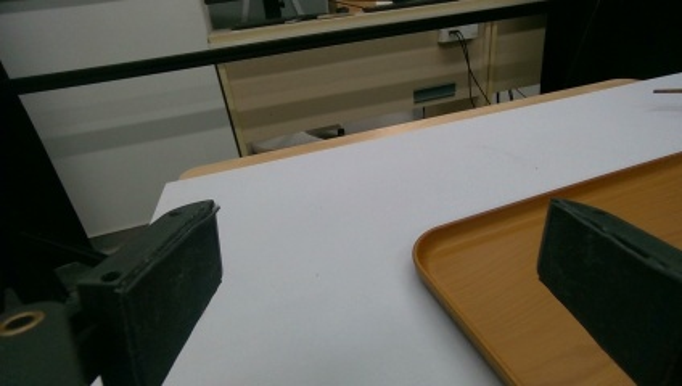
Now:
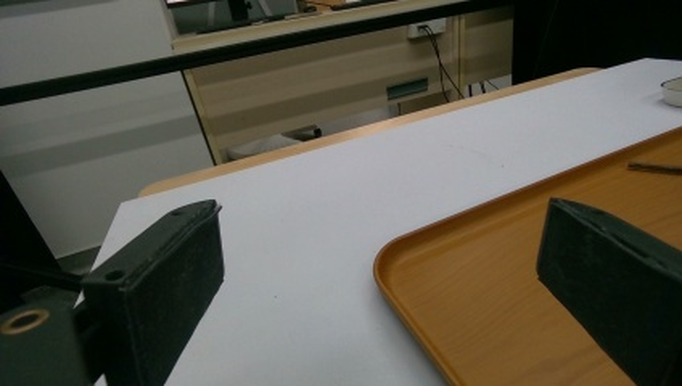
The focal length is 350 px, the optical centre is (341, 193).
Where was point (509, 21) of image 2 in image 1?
[541, 30]
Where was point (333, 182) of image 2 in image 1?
[369, 175]
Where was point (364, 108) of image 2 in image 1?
[389, 110]
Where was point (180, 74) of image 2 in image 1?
[214, 68]
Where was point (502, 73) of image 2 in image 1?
[531, 82]
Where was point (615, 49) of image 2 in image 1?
[653, 61]
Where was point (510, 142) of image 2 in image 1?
[544, 146]
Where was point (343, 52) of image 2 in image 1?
[372, 53]
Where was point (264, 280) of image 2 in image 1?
[306, 260]
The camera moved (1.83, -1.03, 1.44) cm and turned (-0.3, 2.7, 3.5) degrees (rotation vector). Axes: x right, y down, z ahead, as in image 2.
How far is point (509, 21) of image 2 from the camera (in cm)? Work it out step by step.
In image 1: (541, 30)
Lens distortion: small
With the camera's turn undone = (541, 30) rotated by (0.3, -2.7, -3.5) degrees = (510, 21)
Shift in x = 510 - 509 = 1 px, too small to triangulate
Estimated depth ~ 154.6 cm
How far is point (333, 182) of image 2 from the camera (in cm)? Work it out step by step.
In image 1: (369, 175)
Lens distortion: small
With the camera's turn undone = (369, 175) rotated by (0.3, -2.7, -3.5) degrees = (351, 172)
Shift in x = 351 - 333 = 18 px
Pixels from centre = 351 - 341 = 10 px
Depth = (focal length * move right - pixels from centre * move ahead) / shift = (350 * 1.83 - 10 * 1.44) / 18 = (640.5 - 14.4) / 18 = 626.1 / 18 = 34.8 cm
